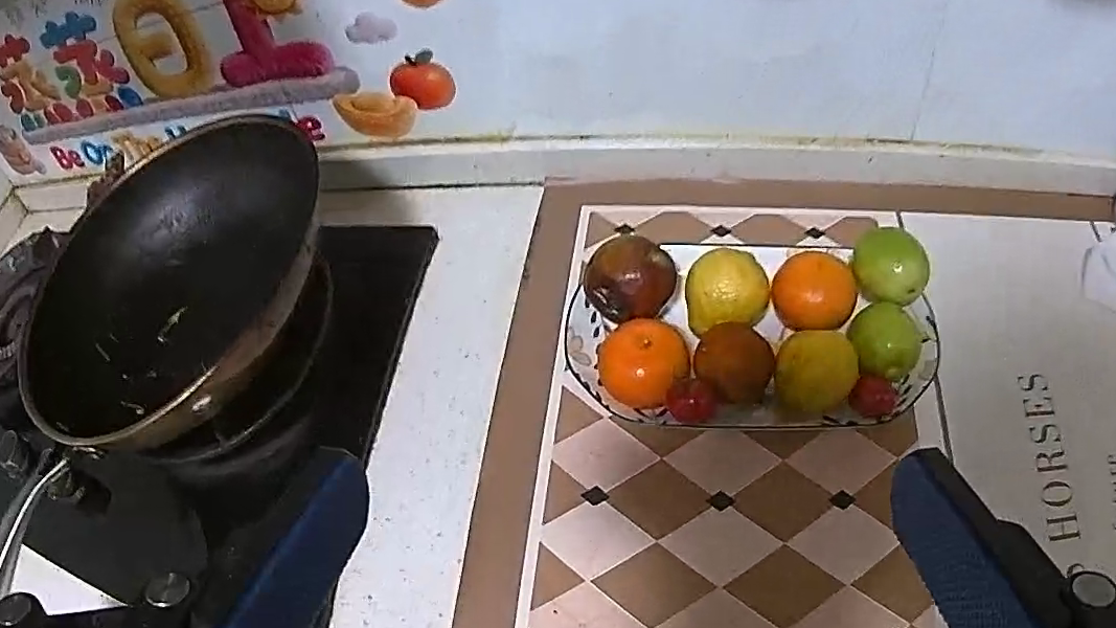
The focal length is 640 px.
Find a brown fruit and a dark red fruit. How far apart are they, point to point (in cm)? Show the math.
Brown fruit: pixel (734, 361), depth: about 40.8 cm
Dark red fruit: pixel (630, 277), depth: about 44.5 cm
Offset across the image: about 8.6 cm
Depth offset = 44.5 - 40.8 = 3.7 cm
Straight-line distance = sqrt(offset across the image^2 + depth offset^2) = sqrt(8.6^2 + 3.7^2) = 9.4 cm
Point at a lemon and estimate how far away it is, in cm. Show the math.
Location: (727, 290)
Opposite edges: (685, 295), (768, 280)
Size in the image = sqrt((768 - 685)^2 + (295 - 280)^2) = 84 px
Actual size: about 6.0 cm
Distance from the camera = focal length * actual size / size in the image = 640 * 6.0 / 84 = 45.7 cm
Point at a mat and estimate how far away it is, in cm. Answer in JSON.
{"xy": [727, 602], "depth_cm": 35.8}
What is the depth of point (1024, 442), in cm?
40.0
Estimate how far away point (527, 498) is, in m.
0.413
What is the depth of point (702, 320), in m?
0.449
